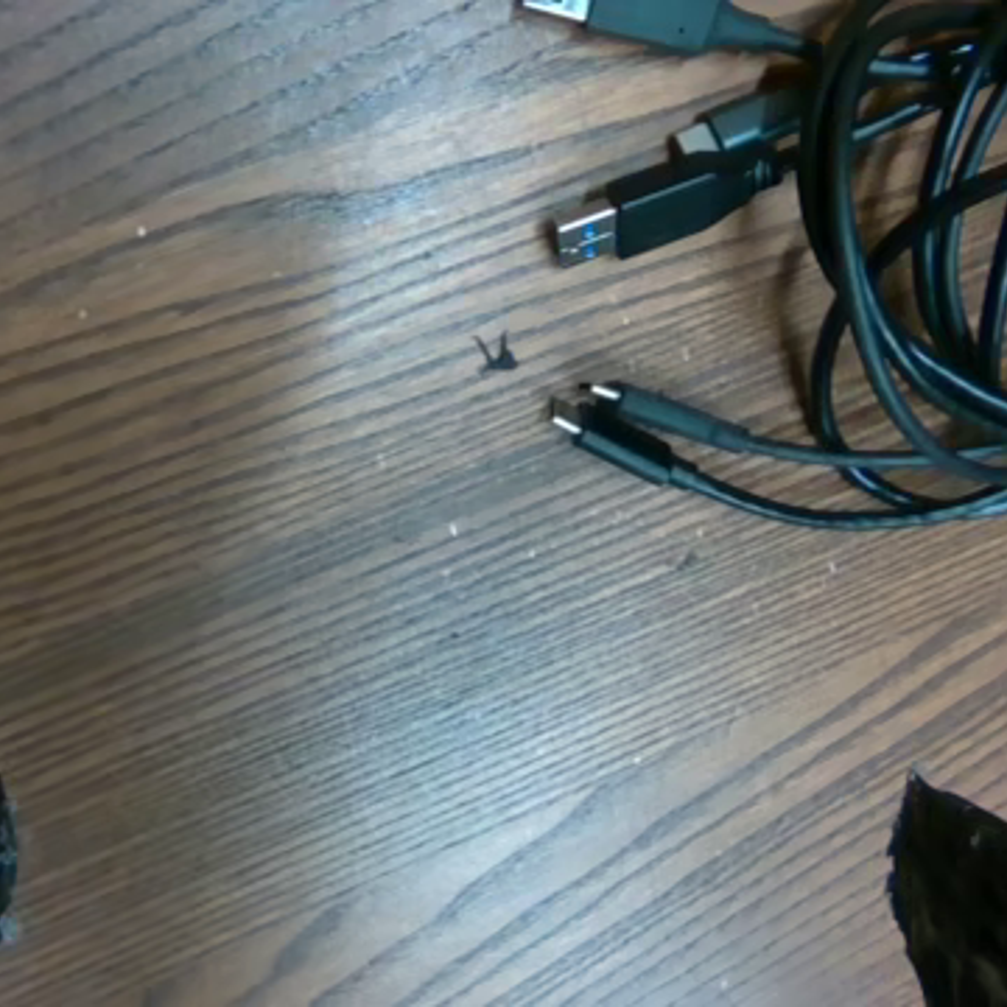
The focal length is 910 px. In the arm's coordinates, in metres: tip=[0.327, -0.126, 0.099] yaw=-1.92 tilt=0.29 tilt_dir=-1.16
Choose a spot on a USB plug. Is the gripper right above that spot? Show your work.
USB plug: at (650, 213)
Going straight down, the gripper lands at: (357, 534)
Offset right in the image ≈ 0.060 m
Offset up in the image ≈ 0.067 m
Image right, in the arm's axes = (cos(yaw), sin(yaw)) = (cos(-1.92), sin(-1.92)) = (-0.342, -0.940)
Image up, in the arm's axes = (-sin(yaw), cos(yaw)) = (0.940, -0.342)
Move = offset right * image right + offset up * image up = 0.060 * (-0.342, -0.940) + 0.067 * (0.940, -0.342) = (0.042, -0.079) m
New position = tip + move = (0.327, -0.126) + (0.042, -0.079) = (0.369, -0.205) m
Length of the move = sqrt(0.042^2 + (-0.079)^2) = 0.089 m
Lined up (within 0.02 m)? 0.089 >= 0.02, so no
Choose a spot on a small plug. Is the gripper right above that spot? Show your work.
Small plug: at (600, 420)
Going straight down, the gripper lands at: (357, 534)
Offset right in the image ≈ 0.052 m
Offset up in the image ≈ 0.025 m
Image right, in the arm's axes = (cos(yaw), sin(yaw)) = (cos(-1.92), sin(-1.92)) = (-0.342, -0.940)
Image up, in the arm's axes = (-sin(yaw), cos(yaw)) = (0.940, -0.342)
Move = offset right * image right + offset up * image up = 0.052 * (-0.342, -0.940) + 0.025 * (0.940, -0.342) = (0.006, -0.057) m
New position = tip + move = (0.327, -0.126) + (0.006, -0.057) = (0.333, -0.183) m
Length of the move = sqrt(0.006^2 + (-0.057)^2) = 0.057 m
Lined up (within 0.02 m)? 0.057 >= 0.02, so no
